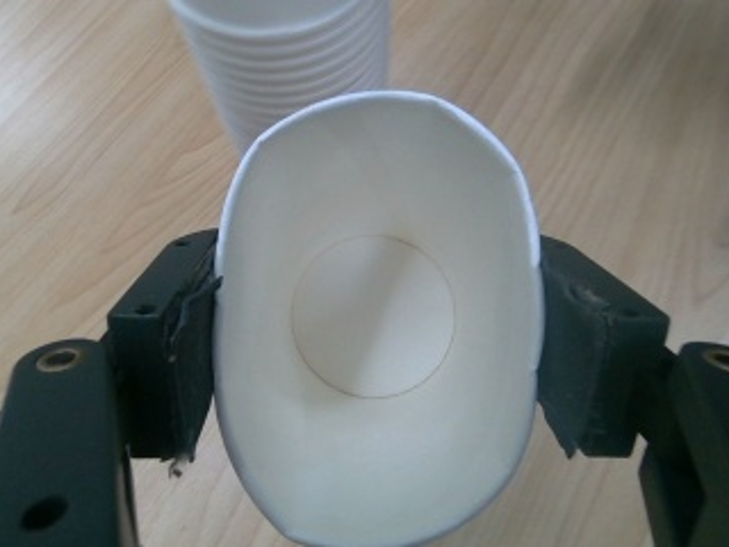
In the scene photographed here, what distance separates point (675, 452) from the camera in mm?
72

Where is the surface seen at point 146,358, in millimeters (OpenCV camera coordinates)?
(-33, 13, 73)

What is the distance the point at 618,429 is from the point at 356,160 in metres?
0.075

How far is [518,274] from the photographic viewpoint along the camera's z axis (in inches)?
4.00

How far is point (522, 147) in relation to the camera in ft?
0.783

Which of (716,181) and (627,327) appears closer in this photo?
(627,327)

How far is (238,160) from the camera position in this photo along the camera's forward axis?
0.788ft

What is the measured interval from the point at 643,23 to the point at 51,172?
315mm

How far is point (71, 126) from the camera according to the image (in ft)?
0.821

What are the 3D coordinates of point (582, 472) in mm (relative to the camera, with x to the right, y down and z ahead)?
(79, 73, 185)

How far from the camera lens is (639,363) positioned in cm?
7.7

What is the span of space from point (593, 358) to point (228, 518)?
0.155 m

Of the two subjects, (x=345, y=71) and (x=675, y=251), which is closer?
(x=345, y=71)

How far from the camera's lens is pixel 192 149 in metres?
0.243

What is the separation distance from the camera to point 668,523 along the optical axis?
0.223 feet

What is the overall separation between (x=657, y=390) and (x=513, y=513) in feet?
0.411

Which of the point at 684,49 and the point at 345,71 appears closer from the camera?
the point at 345,71

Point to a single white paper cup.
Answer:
(377, 308)
